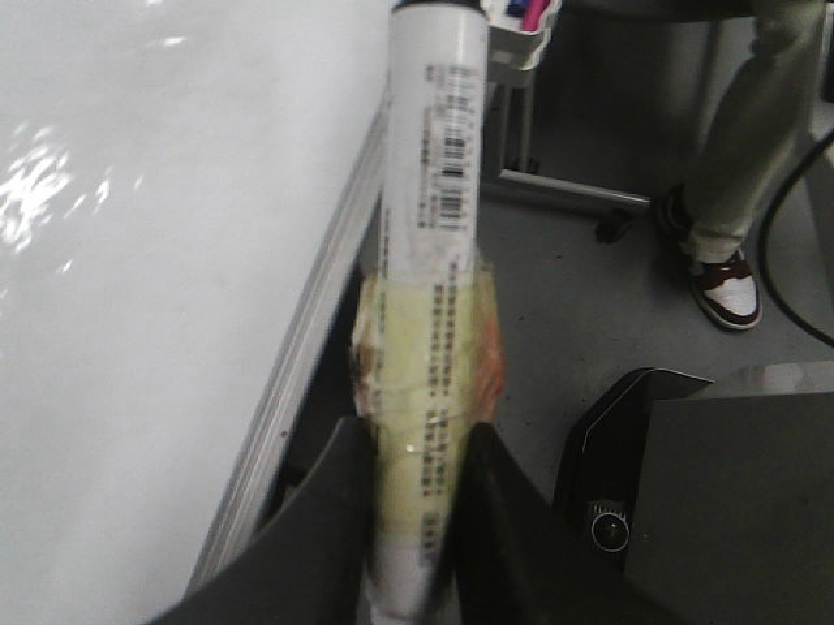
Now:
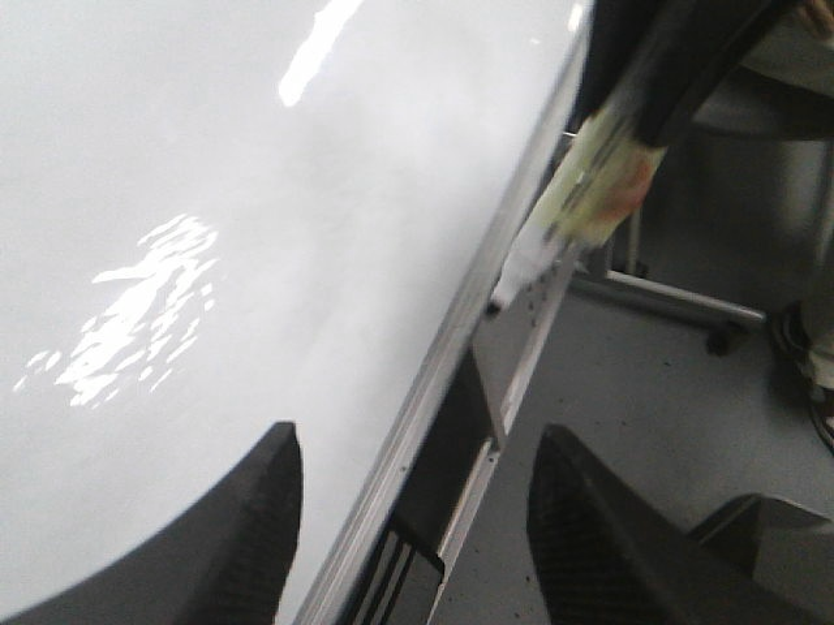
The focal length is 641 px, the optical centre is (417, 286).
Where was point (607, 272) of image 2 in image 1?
[501, 171]
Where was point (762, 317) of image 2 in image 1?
[647, 201]
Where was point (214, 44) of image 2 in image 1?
out of view
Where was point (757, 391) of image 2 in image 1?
[643, 273]
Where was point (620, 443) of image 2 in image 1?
[521, 336]
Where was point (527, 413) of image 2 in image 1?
hidden
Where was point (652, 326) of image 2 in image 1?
[545, 220]
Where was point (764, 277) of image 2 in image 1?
[647, 163]
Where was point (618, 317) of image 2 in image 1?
[512, 213]
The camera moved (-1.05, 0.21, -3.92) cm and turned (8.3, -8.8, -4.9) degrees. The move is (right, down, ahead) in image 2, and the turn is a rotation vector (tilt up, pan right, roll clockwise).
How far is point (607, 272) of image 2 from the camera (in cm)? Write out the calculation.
Match in image 1: (501, 171)
Lens distortion: small
Corrected for the turn = (501, 171) rotated by (-8.3, 8.8, 4.9) degrees = (608, 275)
Shift in y = 275 - 272 = 3 px, too small to triangulate
Estimated depth: about 124.4 cm
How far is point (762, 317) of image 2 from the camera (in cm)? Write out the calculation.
Match in image 1: (647, 201)
Lens distortion: small
Corrected for the turn = (647, 201) rotated by (-8.3, 8.8, 4.9) degrees = (767, 317)
Shift in x = 767 - 762 = 5 px, too small to triangulate
Estimated depth: about 116.1 cm
